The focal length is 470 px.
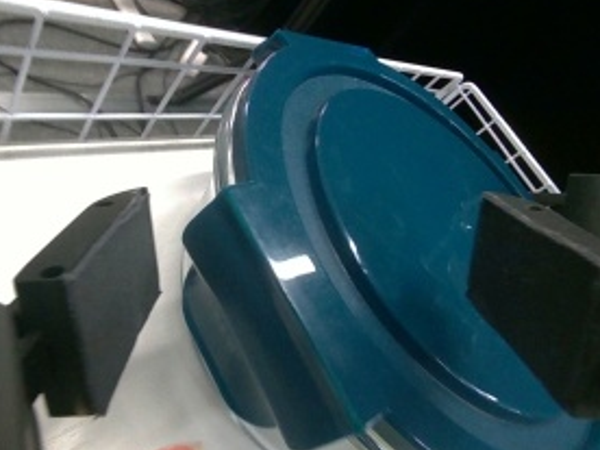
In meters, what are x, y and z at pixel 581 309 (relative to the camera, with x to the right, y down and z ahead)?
(0.043, 0.013, 0.074)

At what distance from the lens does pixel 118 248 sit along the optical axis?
0.267 ft

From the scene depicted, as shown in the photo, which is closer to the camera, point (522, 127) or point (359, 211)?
point (359, 211)

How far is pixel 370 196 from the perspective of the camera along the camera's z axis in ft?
0.40

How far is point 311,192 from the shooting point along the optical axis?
0.370 feet

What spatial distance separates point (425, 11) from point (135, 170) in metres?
1.40

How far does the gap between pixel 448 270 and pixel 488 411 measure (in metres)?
0.04

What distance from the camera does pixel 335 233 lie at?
0.11 metres

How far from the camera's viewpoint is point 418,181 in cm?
14.7

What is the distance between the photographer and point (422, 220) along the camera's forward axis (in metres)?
0.13

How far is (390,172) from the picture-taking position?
0.14m

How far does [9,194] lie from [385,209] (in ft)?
0.35

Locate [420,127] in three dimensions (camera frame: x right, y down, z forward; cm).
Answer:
(4.4, -3.6, 17.5)

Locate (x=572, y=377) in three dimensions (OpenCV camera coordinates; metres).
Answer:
(0.043, 0.024, 0.075)

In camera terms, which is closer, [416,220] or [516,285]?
[516,285]

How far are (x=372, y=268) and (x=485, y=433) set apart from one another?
0.137 feet

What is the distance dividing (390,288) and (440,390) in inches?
0.93

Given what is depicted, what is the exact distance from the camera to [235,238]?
0.09 m

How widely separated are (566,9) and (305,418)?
133.1 centimetres

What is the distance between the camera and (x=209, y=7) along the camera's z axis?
1855 mm

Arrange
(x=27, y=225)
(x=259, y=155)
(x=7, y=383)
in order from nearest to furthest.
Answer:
(x=7, y=383)
(x=259, y=155)
(x=27, y=225)

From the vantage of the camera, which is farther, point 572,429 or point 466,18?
point 466,18

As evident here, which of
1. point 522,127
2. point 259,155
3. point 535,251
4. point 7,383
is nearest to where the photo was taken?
point 7,383
